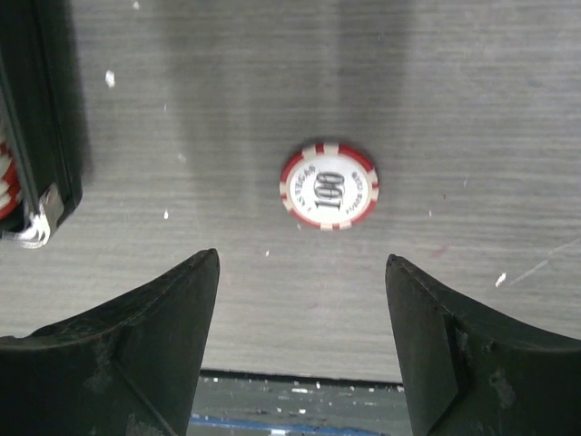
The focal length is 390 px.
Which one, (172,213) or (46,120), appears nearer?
(46,120)

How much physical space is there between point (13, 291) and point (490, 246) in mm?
259

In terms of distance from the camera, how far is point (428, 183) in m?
0.15

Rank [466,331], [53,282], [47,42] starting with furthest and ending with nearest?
[53,282] → [47,42] → [466,331]

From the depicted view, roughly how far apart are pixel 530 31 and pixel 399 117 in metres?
0.05

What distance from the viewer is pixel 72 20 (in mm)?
134

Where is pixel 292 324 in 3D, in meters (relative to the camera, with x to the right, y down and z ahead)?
(0.002, 0.060, 0.221)

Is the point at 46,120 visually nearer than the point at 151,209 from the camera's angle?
Yes

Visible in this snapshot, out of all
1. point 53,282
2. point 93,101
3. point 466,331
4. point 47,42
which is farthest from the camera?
point 53,282

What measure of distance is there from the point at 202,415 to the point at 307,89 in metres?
0.27

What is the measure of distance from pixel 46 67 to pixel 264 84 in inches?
2.73

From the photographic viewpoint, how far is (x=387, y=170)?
0.15m

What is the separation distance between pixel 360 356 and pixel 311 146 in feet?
0.46

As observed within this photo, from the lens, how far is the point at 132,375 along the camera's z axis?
80 mm

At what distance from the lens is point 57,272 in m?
0.22

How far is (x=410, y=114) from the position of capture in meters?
0.14

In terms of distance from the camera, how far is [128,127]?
156 millimetres

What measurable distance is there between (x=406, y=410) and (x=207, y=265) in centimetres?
20.0

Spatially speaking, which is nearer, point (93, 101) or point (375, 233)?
point (93, 101)

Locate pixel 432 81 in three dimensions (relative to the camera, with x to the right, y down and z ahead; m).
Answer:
(0.048, -0.046, 0.130)

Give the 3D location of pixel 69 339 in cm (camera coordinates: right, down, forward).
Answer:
(-3.9, 2.1, 7.0)

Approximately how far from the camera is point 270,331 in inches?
8.94

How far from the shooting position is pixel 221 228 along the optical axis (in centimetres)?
18.3
